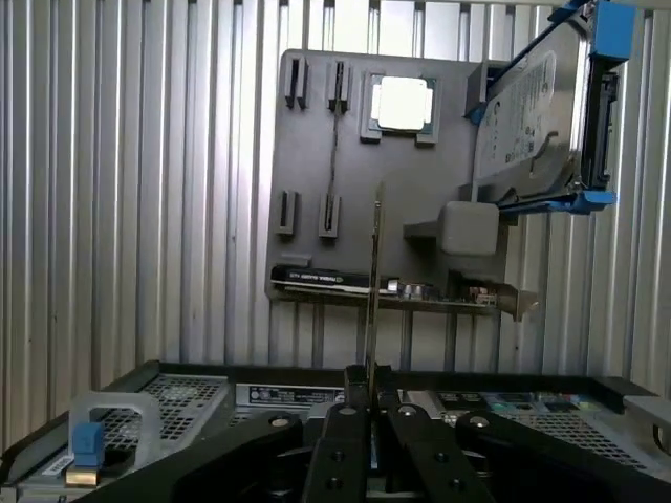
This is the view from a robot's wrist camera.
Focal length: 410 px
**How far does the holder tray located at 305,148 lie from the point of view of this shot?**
About 35.2 cm.

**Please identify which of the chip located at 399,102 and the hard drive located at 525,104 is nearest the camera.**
The hard drive.

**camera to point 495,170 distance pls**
About 30.3 cm.

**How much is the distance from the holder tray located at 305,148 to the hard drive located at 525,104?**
About 17.3 cm.

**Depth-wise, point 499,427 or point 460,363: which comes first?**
Point 499,427.

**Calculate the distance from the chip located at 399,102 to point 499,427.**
About 29.1 cm.

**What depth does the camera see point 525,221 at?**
About 36.3 cm.

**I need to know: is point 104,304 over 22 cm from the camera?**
Yes.

